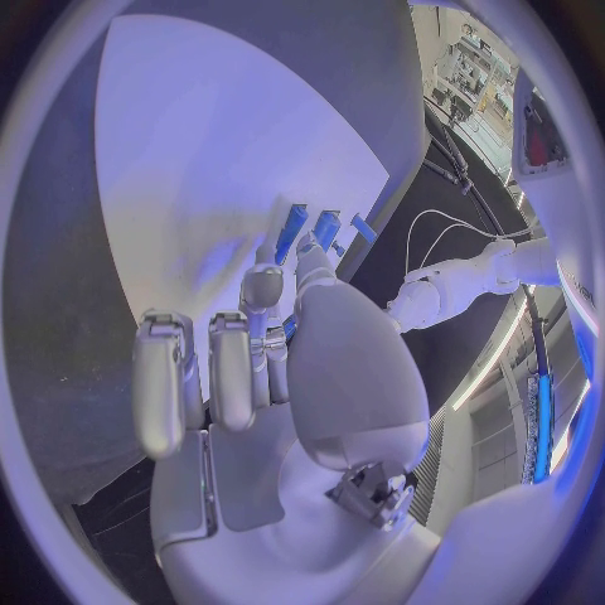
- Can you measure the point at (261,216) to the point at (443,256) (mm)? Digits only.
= 753
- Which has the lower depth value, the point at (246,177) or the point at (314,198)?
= point at (246,177)
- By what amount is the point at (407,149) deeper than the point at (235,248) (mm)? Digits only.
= 139
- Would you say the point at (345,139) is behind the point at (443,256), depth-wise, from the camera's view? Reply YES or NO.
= NO.
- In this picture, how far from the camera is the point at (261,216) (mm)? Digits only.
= 120
